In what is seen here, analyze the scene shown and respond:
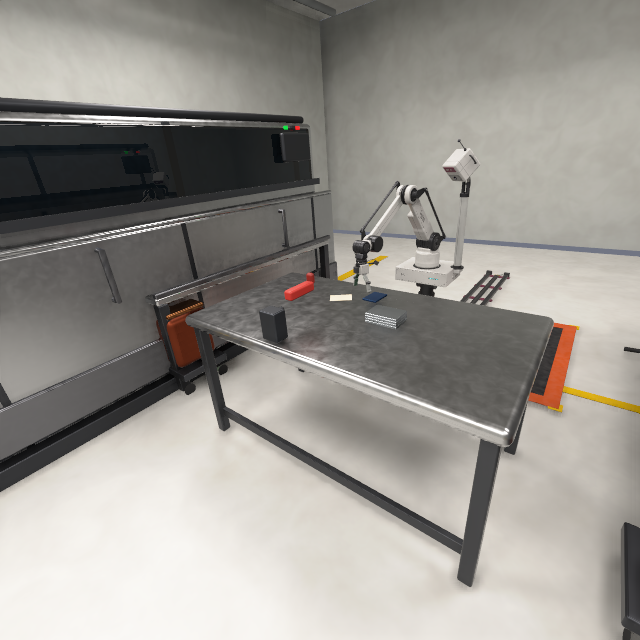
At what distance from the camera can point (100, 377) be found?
91.22 inches

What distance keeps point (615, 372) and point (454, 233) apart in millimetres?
4738

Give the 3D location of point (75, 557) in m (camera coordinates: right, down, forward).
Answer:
(-1.145, 1.112, 1.604)

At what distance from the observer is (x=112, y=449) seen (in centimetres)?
221.9

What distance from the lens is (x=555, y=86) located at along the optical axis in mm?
5110

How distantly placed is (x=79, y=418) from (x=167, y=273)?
1.137 meters

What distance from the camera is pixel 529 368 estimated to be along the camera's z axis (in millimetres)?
1272

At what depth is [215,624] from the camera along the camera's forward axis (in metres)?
1.331

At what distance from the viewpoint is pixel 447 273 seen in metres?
2.307

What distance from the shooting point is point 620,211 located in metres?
5.189

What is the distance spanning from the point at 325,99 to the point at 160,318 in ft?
22.820

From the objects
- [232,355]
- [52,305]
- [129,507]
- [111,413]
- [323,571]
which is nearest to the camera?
[323,571]

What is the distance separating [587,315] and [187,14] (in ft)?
20.777

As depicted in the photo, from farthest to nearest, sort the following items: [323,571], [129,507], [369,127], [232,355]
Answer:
[369,127], [232,355], [129,507], [323,571]

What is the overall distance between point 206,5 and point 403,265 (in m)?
5.304

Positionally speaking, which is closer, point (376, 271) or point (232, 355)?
point (232, 355)

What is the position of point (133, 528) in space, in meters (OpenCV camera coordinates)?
(-0.934, 1.044, 1.715)

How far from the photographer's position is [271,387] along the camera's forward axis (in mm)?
2711

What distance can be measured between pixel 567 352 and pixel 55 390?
3.752 m

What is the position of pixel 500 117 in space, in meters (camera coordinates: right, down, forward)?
(2.979, -3.342, 5.652)

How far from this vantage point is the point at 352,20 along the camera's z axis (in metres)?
6.473

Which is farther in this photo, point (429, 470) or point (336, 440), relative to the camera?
point (336, 440)

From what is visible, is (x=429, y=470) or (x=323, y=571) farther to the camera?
(x=429, y=470)
